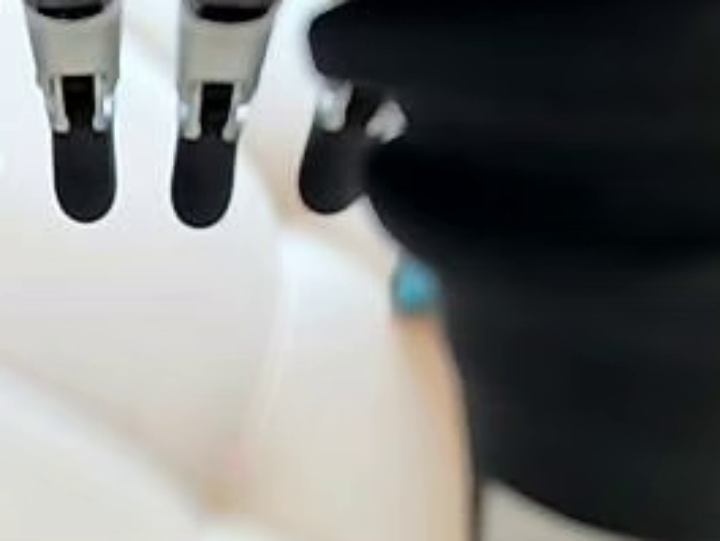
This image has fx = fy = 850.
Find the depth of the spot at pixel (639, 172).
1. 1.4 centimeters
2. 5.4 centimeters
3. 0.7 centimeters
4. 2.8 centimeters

2

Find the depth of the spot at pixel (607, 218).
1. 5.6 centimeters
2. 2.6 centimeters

1

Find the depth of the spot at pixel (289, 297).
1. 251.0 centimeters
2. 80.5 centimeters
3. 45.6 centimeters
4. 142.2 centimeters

3

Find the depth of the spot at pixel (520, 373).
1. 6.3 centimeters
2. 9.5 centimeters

1

